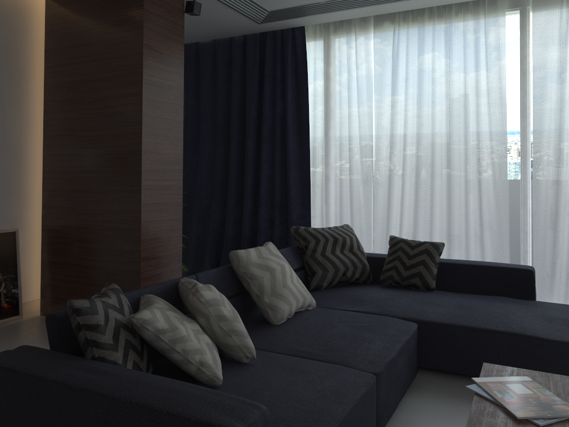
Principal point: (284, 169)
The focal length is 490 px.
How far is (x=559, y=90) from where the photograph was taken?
3.70 m

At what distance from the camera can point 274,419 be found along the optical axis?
1.57 meters

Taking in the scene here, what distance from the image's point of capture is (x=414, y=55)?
434 cm

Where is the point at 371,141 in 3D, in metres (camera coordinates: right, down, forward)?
(0.79, -0.26, 4.45)

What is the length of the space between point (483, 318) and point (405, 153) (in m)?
1.84

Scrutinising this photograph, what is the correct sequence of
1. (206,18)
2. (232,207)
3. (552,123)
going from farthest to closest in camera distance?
(232,207), (206,18), (552,123)

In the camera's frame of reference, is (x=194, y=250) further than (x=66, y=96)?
Yes

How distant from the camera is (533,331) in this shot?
2.57 meters

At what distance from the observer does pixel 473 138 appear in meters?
4.10

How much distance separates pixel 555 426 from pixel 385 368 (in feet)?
2.46

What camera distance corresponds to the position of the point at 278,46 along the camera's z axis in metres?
4.82

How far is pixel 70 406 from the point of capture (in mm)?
1388

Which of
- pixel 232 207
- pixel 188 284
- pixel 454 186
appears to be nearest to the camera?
pixel 188 284

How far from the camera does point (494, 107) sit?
13.2 ft

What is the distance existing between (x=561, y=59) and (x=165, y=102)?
2996 millimetres

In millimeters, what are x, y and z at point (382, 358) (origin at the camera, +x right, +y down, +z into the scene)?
(435, 837, 2179)

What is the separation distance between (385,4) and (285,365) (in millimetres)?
3116

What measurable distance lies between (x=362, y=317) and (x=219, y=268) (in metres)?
0.85

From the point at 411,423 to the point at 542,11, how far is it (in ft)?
10.5

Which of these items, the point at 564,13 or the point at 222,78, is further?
the point at 222,78

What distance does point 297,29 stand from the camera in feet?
15.6

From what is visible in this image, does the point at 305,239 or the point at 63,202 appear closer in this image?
the point at 305,239

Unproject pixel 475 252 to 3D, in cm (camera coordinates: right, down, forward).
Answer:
(158, 68, 406)
